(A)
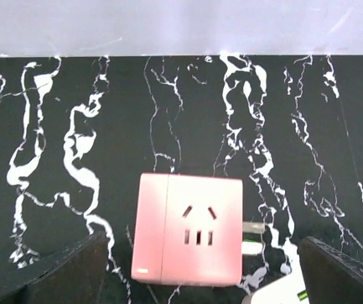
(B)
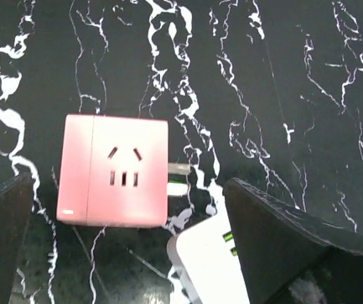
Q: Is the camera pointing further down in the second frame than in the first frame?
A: Yes
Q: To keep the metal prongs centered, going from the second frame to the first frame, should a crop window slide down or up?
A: Down
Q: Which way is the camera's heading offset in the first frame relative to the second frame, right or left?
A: Left
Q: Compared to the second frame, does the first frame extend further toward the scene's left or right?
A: Left
